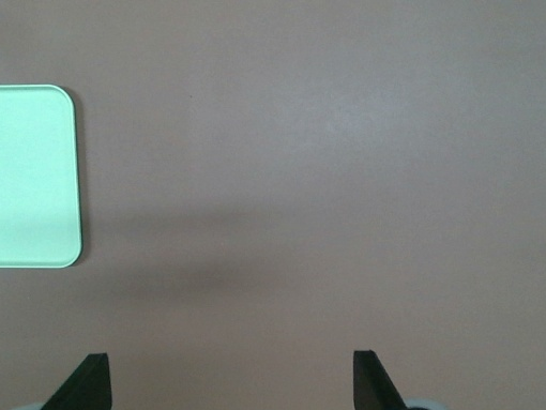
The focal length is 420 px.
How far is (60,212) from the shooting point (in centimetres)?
60.0

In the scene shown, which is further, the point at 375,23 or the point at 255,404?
the point at 255,404

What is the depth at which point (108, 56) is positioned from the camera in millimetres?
577

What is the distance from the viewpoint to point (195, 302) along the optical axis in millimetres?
619

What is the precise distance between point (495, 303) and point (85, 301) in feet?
2.016

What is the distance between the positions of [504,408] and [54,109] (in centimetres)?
80.7

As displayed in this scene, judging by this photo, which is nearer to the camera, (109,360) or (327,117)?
(327,117)

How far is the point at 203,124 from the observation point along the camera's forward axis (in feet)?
1.930

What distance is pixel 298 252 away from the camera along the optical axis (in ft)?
2.000

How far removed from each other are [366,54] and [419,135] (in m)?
0.135

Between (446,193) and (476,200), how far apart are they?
1.76 inches

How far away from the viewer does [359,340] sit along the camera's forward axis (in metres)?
0.625

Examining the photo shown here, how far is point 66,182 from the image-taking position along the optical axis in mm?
595

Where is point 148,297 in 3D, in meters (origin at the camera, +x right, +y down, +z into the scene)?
(-0.189, 0.139, 0.618)

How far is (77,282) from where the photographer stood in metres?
0.616

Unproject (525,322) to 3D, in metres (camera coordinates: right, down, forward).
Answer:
(0.374, 0.175, 0.621)

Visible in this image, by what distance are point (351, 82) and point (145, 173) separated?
32.1 cm

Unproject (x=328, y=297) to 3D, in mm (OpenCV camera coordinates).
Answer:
(81, 137, 618)

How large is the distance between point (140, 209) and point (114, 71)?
200mm

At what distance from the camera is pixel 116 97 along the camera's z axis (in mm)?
584

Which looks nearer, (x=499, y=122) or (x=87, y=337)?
(x=499, y=122)
